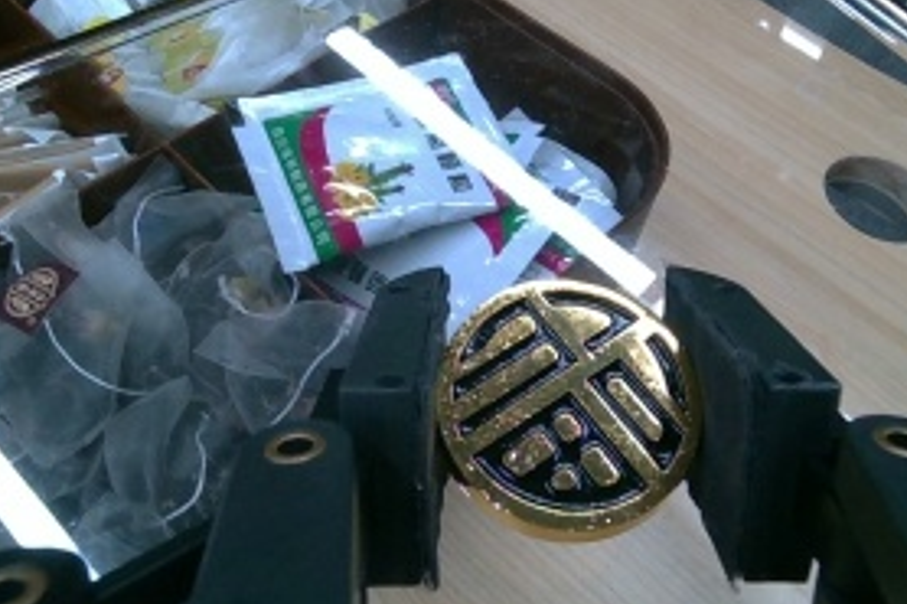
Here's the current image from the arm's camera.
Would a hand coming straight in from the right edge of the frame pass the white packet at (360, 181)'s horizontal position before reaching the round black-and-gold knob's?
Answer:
no
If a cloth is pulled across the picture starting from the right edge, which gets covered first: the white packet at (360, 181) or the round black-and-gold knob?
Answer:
the round black-and-gold knob
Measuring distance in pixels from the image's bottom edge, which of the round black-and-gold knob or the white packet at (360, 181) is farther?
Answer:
the white packet
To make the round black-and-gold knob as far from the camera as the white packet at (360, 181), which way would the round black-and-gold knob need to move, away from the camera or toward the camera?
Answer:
away from the camera
